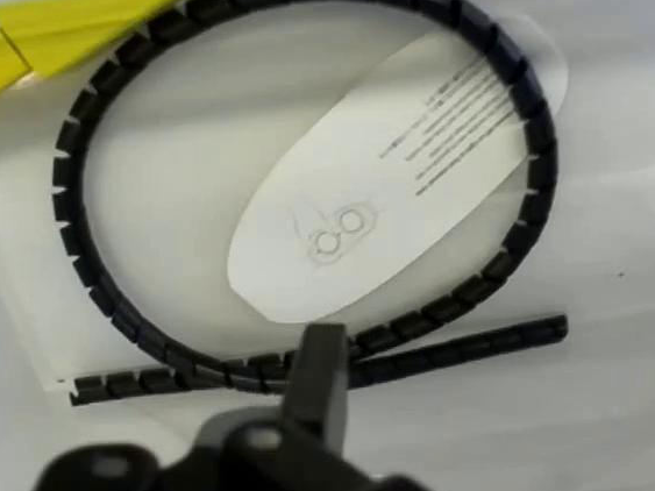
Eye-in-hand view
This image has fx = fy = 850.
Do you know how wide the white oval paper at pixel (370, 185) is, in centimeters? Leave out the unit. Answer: 6.2
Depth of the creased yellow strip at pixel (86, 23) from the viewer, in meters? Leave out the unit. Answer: 0.253
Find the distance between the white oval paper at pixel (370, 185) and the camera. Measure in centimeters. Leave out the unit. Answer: 30.8
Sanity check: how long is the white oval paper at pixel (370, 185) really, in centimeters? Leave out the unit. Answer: 12.6
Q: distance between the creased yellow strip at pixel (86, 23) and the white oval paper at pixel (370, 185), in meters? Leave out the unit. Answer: 0.107
